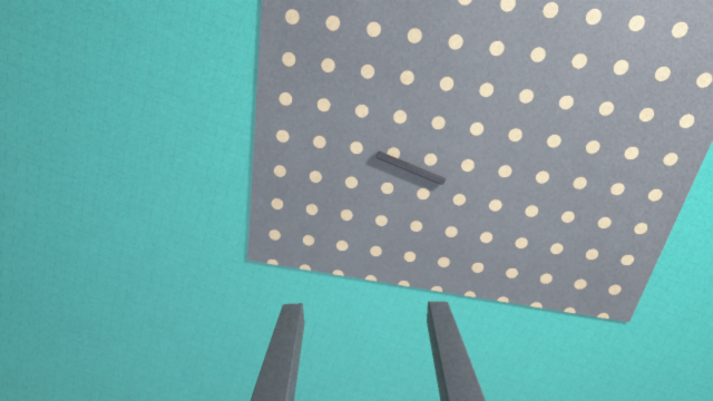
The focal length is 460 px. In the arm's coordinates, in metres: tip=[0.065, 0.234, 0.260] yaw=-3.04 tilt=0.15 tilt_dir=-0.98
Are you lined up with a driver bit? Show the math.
Driver bit: pixel (410, 167)
Where the gripper would land: (382, 132)
Error right in the image ≈ 0.023 m
Error up in the image ≈ -0.028 m
Image right, in the arm's axes = (cos(yaw), sin(yaw)) = (cos(-3.04), sin(-3.04)) = (-0.995, -0.101)
Image up, in the arm's axes = (-sin(yaw), cos(yaw)) = (0.101, -0.995)
Move = error right × image right + error up × image up = 0.023 × (-0.995, -0.101) + (-0.028) × (0.101, -0.995) = (-0.026, 0.026) m
Goal = tip + move = (0.065, 0.234) + (-0.026, 0.026) = (0.039, 0.260) m
Length of the move = √((-0.026)² + 0.026²) = 0.037 m
Lined up (within 0.02 m)? 0.037 ≥ 0.02, so no
